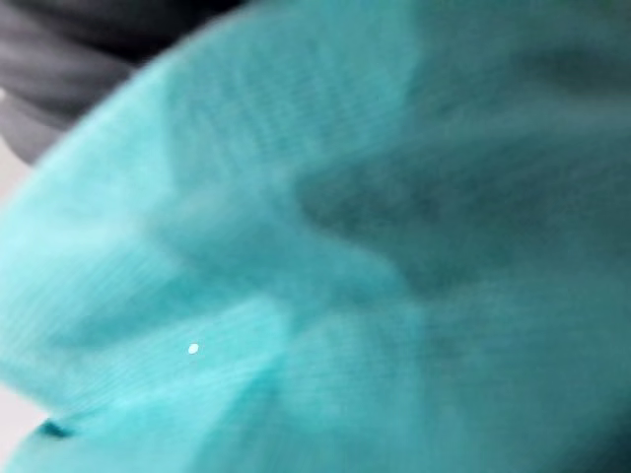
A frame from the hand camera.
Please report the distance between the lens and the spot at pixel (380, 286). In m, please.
0.054 m
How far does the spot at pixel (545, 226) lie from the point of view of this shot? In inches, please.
2.1 in
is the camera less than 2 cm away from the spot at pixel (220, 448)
no
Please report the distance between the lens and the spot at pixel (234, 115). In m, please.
0.051 m
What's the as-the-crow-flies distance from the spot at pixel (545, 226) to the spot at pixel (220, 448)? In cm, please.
6.8 cm
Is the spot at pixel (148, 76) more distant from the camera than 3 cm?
yes
